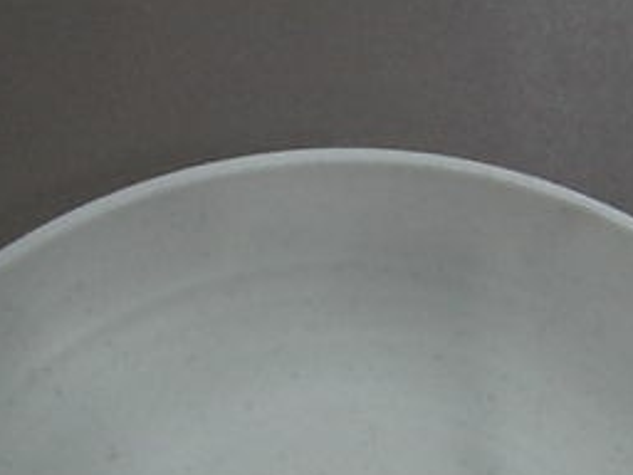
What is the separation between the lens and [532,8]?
0.821 ft

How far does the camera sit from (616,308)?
0.20 meters

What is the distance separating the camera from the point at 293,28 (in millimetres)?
243

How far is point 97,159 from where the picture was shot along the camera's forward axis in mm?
228

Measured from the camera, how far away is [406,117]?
0.24 meters

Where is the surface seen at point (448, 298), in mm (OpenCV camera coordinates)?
(24, 11, 209)

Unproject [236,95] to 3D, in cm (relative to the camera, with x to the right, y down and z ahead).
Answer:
(-1.6, -2.9, 23.6)

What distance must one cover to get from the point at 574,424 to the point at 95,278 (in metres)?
0.09

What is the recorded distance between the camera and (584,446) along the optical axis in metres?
0.21

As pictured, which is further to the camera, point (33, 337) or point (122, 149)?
point (122, 149)

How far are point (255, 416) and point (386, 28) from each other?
3.54 inches

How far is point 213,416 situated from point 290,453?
0.050ft

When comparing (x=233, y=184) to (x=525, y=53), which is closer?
(x=233, y=184)

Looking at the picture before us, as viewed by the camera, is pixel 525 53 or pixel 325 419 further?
pixel 525 53

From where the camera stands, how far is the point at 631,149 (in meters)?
0.24

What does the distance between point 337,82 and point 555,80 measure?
46mm

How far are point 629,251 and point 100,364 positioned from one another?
9.4 centimetres

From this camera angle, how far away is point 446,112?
0.24m

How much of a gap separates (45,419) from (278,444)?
40 millimetres

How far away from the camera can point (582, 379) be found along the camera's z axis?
20.8cm

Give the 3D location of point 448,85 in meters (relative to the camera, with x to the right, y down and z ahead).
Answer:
(0.028, -0.032, 0.241)
